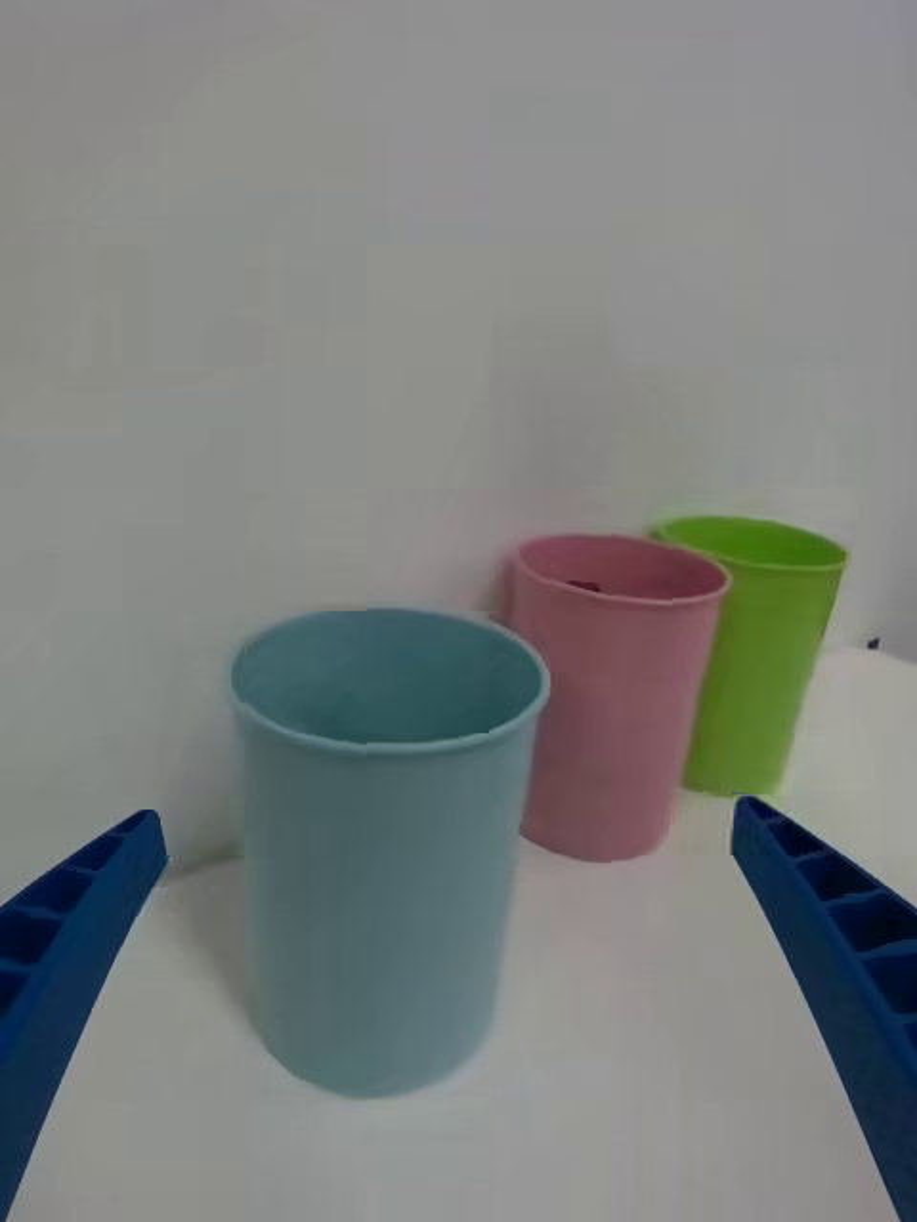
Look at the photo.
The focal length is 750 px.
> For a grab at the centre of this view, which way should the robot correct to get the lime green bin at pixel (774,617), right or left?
Right.
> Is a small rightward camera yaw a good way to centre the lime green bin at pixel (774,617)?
Yes.
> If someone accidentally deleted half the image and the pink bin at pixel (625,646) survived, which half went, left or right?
Left.
